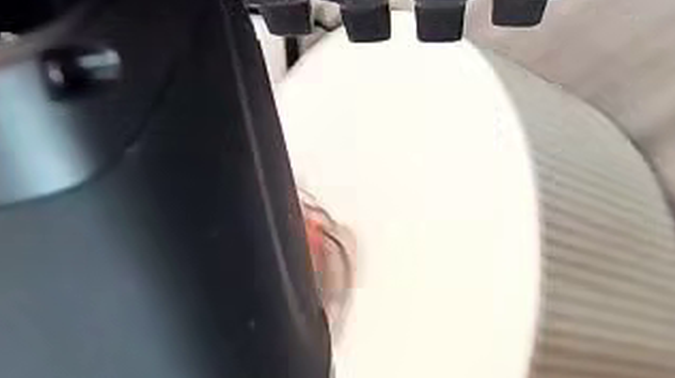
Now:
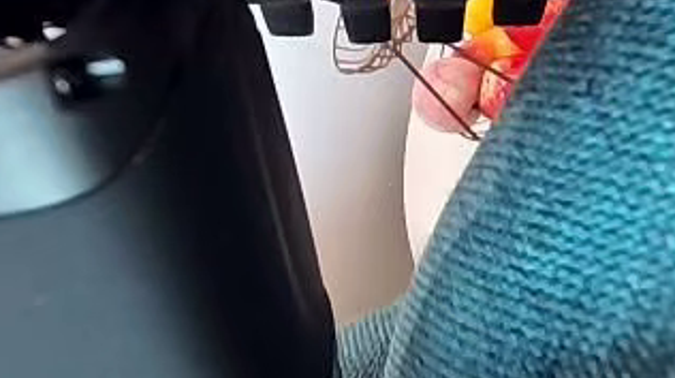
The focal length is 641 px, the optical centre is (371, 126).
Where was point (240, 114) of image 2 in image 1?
on the gripper
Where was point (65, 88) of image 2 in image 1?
on the gripper
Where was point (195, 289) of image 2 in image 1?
on the gripper
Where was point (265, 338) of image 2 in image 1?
on the gripper
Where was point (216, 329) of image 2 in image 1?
on the gripper
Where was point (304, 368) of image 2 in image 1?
on the gripper
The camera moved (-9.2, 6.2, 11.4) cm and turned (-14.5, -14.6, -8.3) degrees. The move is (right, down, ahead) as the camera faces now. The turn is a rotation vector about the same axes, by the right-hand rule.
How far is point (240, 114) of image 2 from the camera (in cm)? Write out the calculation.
Match in image 1: it moves with the camera, so can't triangulate
Depth by eye ≈ 6.4 cm
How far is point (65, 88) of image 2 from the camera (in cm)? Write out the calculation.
Match in image 1: it moves with the camera, so can't triangulate
Depth by eye ≈ 4.8 cm
